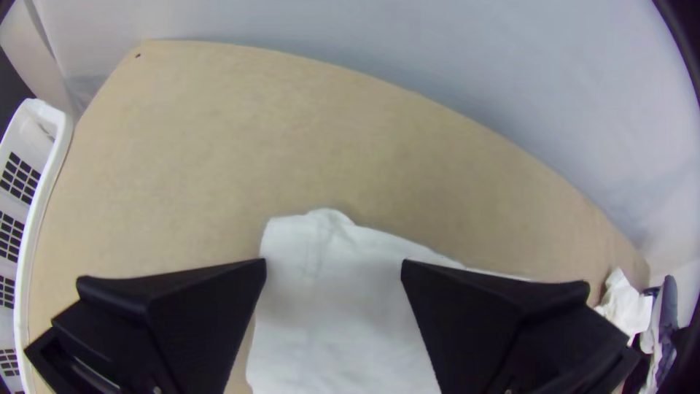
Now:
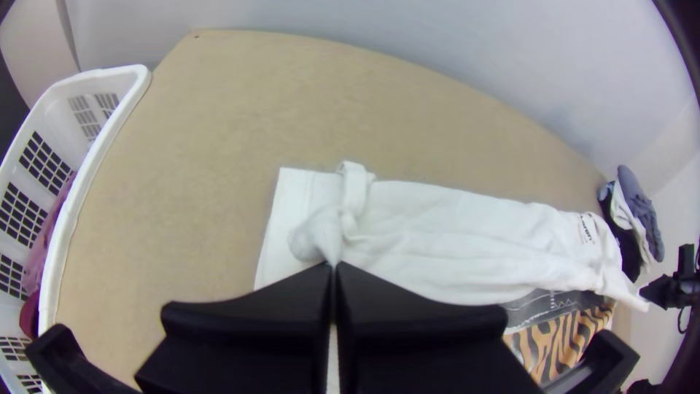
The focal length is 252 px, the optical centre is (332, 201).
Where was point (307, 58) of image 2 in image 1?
[279, 111]
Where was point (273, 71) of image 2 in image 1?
[205, 151]
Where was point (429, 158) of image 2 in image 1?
hidden
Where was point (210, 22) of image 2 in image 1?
[158, 28]
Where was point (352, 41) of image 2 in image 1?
[380, 65]
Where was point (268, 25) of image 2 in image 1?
[236, 32]
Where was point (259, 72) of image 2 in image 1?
[184, 152]
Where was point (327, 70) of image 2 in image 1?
[308, 148]
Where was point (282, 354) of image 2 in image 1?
on the gripper
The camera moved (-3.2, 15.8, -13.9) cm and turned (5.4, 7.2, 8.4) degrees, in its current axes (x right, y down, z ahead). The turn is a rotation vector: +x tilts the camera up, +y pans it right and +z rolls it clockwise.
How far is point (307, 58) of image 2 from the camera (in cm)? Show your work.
Match in image 1: (279, 111)
Lens distortion: too large to triangulate
Estimated depth ≈ 30.7 cm
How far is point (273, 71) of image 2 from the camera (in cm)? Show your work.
Match in image 1: (205, 151)
Lens distortion: too large to triangulate
Estimated depth ≈ 28.1 cm
